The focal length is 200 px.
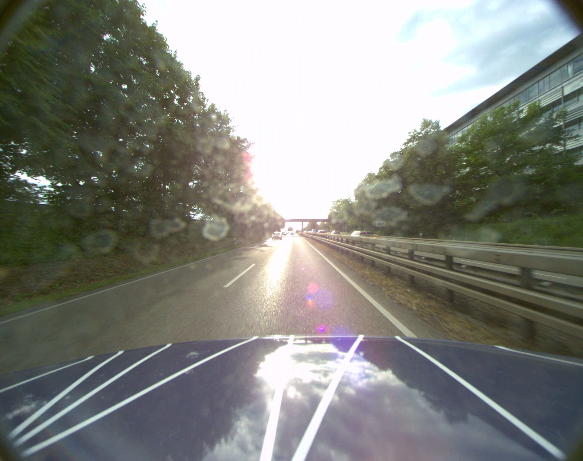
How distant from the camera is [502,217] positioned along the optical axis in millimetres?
23783

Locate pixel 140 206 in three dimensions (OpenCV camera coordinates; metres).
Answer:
(-11.00, -1.87, 14.77)

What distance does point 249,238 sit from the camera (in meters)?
42.9

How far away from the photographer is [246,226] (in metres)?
47.4

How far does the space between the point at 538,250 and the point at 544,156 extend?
659 inches

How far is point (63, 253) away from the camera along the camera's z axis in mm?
9172

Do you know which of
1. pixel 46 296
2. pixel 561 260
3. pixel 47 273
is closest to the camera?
pixel 46 296

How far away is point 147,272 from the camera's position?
10028 mm

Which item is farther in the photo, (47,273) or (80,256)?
(80,256)

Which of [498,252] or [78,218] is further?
[498,252]

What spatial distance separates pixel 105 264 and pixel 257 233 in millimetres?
47839

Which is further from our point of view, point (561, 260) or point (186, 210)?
point (186, 210)

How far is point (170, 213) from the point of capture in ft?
55.9

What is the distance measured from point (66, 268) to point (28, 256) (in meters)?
1.17

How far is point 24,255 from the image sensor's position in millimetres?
7873

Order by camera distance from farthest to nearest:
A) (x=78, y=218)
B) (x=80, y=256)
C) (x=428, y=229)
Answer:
(x=428, y=229), (x=78, y=218), (x=80, y=256)

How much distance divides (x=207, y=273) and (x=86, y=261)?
6.58m

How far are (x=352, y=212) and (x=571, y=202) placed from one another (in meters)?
30.9

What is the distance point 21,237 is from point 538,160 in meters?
36.0

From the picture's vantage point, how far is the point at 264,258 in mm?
12597

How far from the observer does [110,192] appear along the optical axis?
1212 cm

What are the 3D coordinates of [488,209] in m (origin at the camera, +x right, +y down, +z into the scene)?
(26.64, -3.11, 27.87)

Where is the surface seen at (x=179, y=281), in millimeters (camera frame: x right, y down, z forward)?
(-4041, 1746, 7320)
